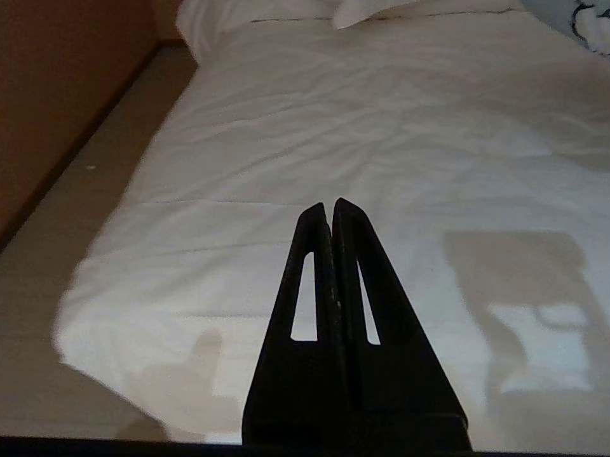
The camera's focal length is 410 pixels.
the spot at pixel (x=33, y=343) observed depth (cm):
105
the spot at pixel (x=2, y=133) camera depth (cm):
126
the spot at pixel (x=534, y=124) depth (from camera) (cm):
66
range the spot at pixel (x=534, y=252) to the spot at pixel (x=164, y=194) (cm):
45
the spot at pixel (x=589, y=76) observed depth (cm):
79
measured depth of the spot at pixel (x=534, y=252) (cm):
46
